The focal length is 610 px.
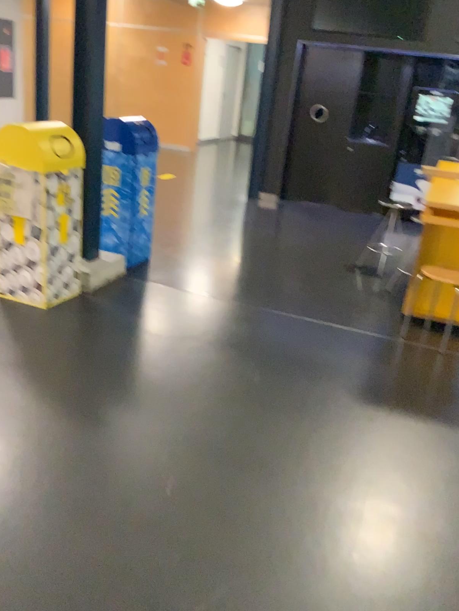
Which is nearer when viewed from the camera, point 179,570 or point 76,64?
point 179,570

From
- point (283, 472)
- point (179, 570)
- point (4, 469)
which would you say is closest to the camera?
point (179, 570)

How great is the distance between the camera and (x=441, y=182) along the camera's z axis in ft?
11.7

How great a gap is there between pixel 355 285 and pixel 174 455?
274 cm

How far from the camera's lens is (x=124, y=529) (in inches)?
80.0

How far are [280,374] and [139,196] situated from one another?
198 cm

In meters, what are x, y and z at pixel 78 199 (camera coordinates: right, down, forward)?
(-0.95, -0.67, 3.87)

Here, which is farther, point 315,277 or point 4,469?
point 315,277

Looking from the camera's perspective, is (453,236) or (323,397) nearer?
(323,397)

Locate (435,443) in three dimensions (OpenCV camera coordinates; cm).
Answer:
(93, 63, 278)

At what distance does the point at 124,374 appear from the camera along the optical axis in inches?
120

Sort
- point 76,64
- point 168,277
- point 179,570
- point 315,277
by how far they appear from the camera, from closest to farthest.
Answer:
point 179,570 < point 76,64 < point 168,277 < point 315,277

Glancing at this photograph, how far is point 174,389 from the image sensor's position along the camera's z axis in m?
2.97

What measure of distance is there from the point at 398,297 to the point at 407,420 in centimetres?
190

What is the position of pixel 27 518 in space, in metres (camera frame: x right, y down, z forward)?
(-0.68, 0.71, 2.03)

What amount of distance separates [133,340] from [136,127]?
180 cm

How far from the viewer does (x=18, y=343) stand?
3263 mm

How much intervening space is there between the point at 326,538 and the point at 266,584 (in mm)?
323

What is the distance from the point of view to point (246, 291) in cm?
440

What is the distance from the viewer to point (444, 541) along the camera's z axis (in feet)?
7.15

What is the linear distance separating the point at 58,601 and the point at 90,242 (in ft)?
9.03

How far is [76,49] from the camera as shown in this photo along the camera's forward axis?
12.6ft

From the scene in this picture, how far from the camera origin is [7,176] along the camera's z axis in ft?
11.7
